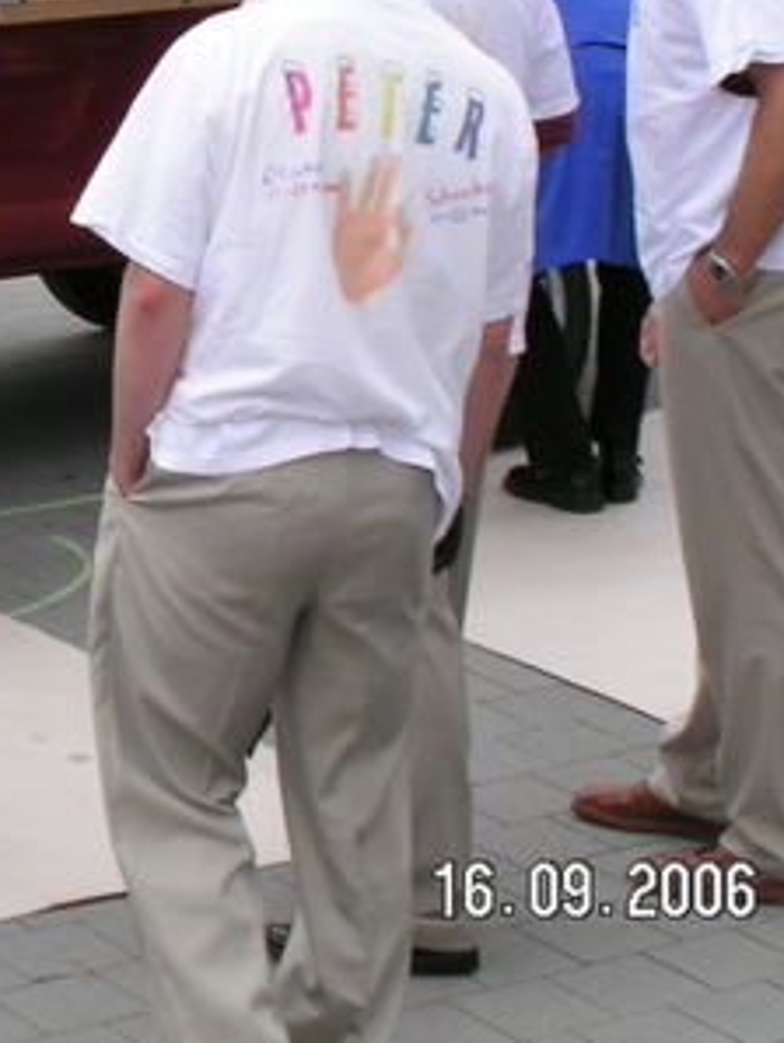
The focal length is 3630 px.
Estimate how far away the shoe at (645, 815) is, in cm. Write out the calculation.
Edges: (570, 799), (722, 825)
True span parallel to the image plane ≈ 23.6 cm
Span in pixels = √((722 − 570)² + (825 − 799)²) = 154 px
Depth = focal length × true span / span in pixels = 3630 × 23.6 / 154 = 556.3 cm
